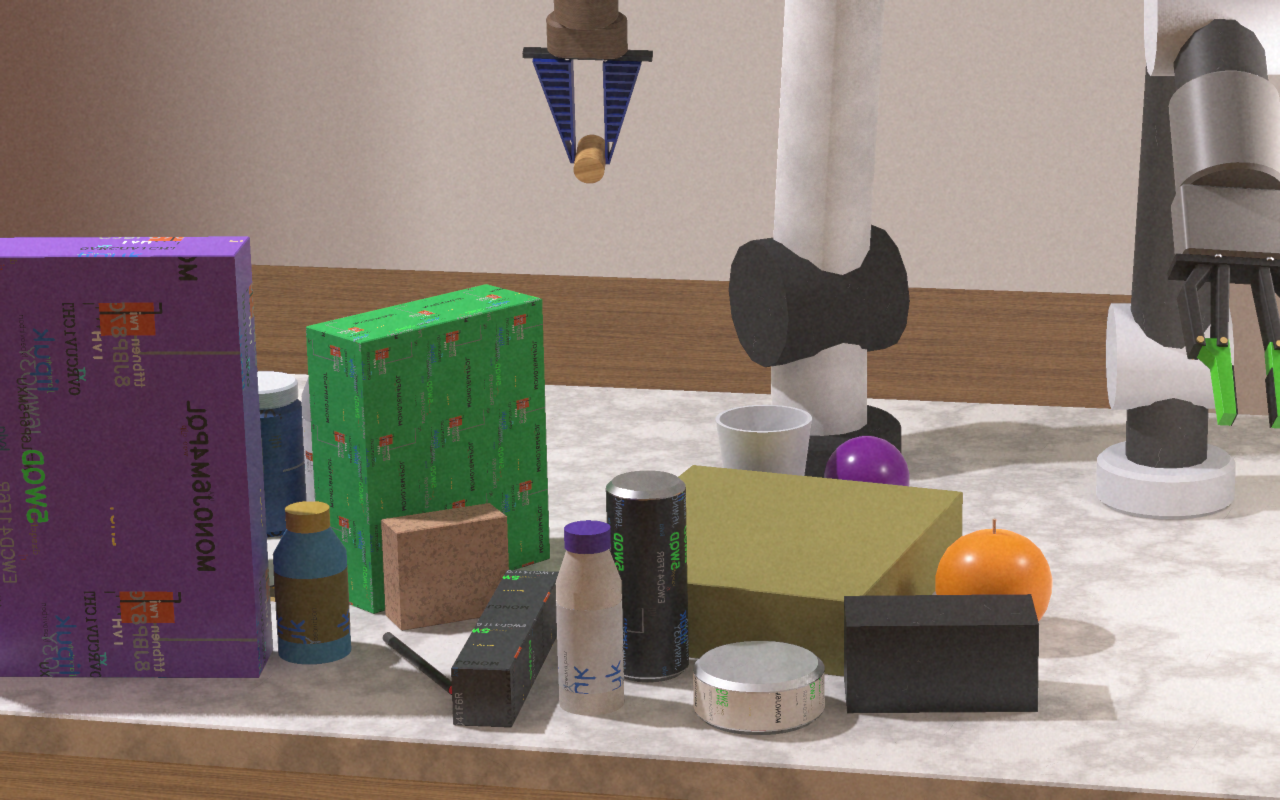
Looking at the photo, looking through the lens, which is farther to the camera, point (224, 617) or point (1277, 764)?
point (224, 617)

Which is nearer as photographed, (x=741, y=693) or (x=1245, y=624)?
(x=741, y=693)

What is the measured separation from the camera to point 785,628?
6.871ft

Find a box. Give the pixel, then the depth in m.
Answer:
[443,564], 2.189 m

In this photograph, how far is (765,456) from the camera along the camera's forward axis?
2.36 m

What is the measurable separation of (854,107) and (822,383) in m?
0.23

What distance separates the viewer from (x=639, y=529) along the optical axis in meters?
2.05

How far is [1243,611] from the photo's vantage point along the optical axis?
2.19 m

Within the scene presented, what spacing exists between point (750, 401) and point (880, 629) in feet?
2.39

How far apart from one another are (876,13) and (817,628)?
1.796ft

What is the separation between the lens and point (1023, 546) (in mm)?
2127

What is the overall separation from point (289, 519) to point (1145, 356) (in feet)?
2.22

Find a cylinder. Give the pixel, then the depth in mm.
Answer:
[590,159], 2845 mm

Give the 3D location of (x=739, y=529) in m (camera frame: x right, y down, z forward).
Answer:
(0.071, 0.092, 2.218)

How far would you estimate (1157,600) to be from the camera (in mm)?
2218

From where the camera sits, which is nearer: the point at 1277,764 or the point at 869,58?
the point at 1277,764

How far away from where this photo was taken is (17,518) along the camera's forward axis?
2087mm

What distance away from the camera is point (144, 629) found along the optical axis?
6.900 ft

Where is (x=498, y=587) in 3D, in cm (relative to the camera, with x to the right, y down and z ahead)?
(-9.7, 12.9, 215.3)
